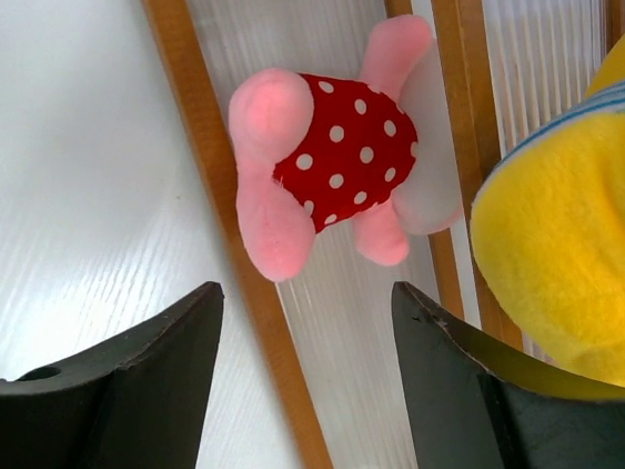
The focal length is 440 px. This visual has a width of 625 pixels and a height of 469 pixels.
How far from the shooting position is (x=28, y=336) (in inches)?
8.36

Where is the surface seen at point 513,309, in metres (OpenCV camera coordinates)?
(0.062, 0.023, 0.134)

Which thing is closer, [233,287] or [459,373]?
[459,373]

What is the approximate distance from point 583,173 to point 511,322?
0.07m

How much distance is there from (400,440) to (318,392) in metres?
0.12

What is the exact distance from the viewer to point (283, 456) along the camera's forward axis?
0.31 meters

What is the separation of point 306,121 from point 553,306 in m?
0.12

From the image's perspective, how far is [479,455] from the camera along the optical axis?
73 millimetres

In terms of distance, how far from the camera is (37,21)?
7.81 inches

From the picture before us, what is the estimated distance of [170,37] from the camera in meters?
0.21

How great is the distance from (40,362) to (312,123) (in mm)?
178

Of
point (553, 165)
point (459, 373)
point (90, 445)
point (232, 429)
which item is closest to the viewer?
point (90, 445)

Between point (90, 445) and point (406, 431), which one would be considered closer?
point (90, 445)

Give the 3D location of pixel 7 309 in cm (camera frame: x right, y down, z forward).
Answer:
(-14.5, 3.6, 20.6)

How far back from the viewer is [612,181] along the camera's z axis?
0.10m

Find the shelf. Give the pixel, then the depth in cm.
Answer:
(190, 106), 22.4 cm

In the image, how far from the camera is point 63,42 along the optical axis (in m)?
0.21

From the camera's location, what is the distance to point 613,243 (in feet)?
0.34
